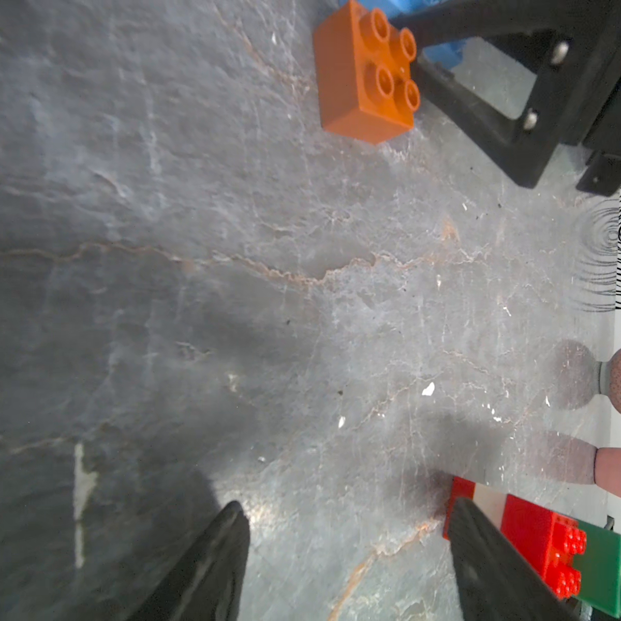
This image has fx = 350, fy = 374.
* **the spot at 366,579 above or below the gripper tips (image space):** below
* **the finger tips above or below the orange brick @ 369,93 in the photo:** below
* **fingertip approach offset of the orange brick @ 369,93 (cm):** 7.2
